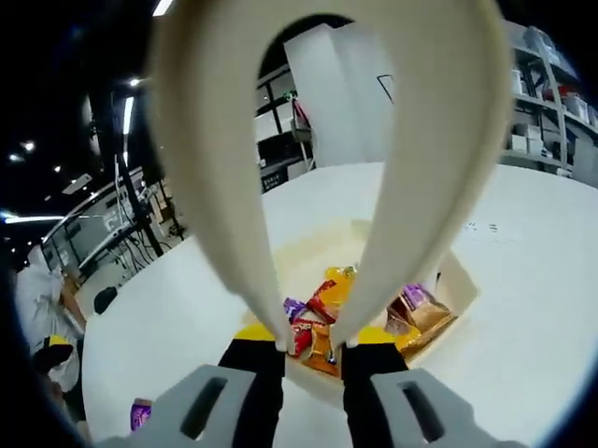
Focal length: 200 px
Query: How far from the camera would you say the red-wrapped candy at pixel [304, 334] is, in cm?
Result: The camera is 13.4 cm from the red-wrapped candy at pixel [304, 334].
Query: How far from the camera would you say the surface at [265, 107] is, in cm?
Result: The camera is 312.1 cm from the surface at [265, 107].
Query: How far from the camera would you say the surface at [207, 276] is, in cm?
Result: The camera is 29.5 cm from the surface at [207, 276].
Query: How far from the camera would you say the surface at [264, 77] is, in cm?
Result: The camera is 273.1 cm from the surface at [264, 77].
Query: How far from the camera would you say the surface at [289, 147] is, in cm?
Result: The camera is 253.3 cm from the surface at [289, 147].
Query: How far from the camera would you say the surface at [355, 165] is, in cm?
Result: The camera is 85.1 cm from the surface at [355, 165].
